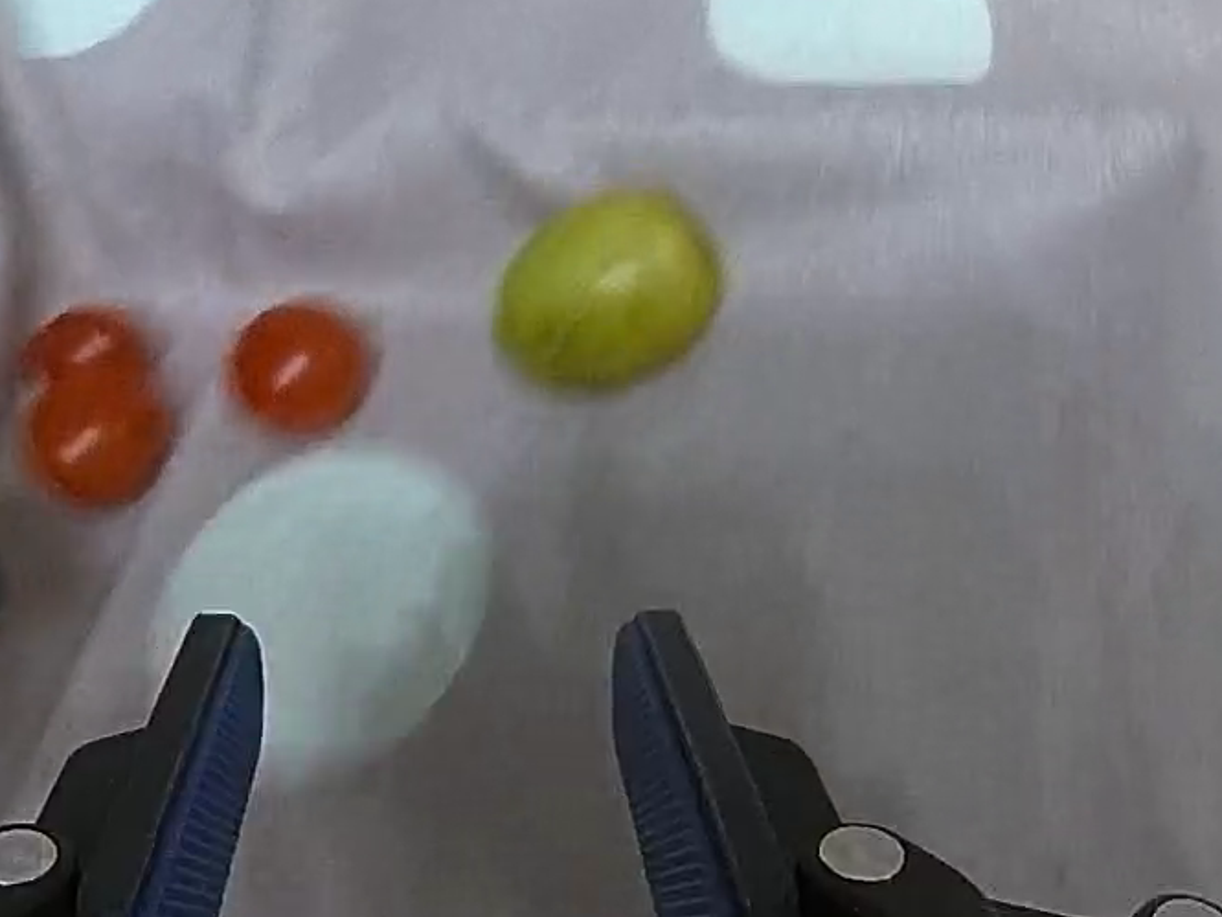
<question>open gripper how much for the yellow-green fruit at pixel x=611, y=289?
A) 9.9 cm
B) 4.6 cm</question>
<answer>B) 4.6 cm</answer>
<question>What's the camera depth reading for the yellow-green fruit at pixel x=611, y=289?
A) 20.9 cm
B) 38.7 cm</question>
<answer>A) 20.9 cm</answer>
